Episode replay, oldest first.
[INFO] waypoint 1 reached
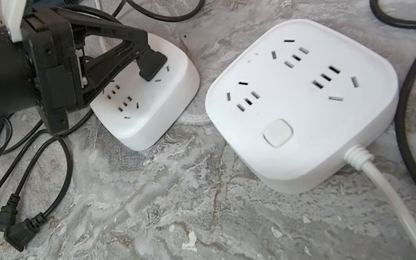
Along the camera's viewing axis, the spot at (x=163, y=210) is 0.248 m out.
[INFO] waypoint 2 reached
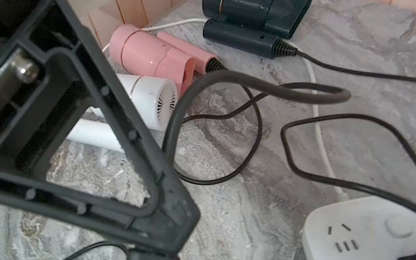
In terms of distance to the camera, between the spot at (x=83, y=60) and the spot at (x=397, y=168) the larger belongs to the spot at (x=397, y=168).
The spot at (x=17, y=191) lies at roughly 0.087 m from the camera.
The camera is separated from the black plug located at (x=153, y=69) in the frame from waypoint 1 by 0.268 m.
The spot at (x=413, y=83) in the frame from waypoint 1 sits 0.219 m from the camera.
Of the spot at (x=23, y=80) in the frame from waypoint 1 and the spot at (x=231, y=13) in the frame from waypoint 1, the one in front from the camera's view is the spot at (x=23, y=80) in the frame from waypoint 1.
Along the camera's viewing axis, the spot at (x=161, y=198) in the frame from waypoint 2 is 0.094 m out.
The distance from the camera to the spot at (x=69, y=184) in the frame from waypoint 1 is 0.304 m.
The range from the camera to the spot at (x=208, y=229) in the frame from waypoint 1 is 0.228 m.
